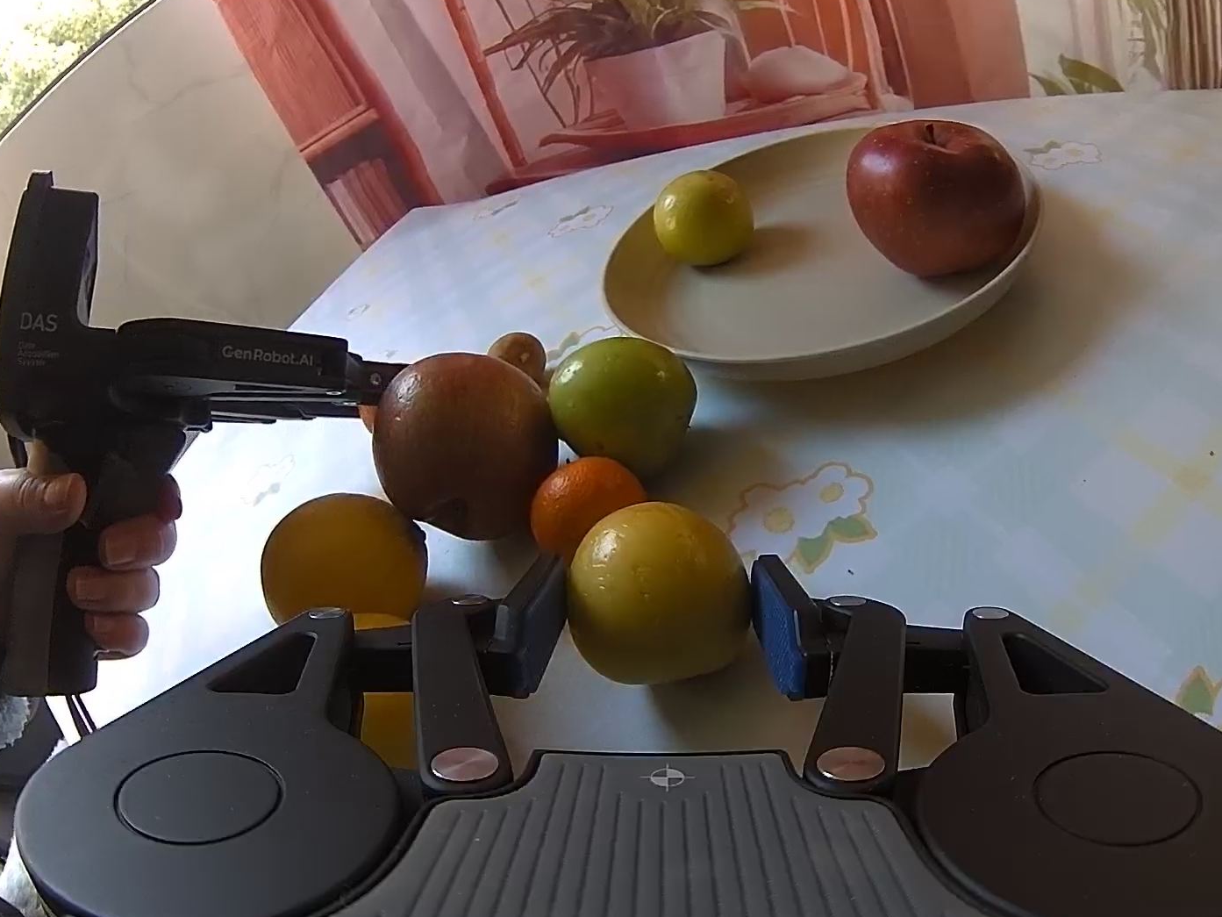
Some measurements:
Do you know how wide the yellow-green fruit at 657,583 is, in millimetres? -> 36 mm
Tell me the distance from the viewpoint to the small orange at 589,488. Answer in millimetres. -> 188 mm
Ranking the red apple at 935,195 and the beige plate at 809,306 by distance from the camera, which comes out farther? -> the beige plate
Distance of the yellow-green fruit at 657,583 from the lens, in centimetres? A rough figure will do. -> 12 cm
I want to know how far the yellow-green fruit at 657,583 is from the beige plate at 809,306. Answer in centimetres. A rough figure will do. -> 17 cm
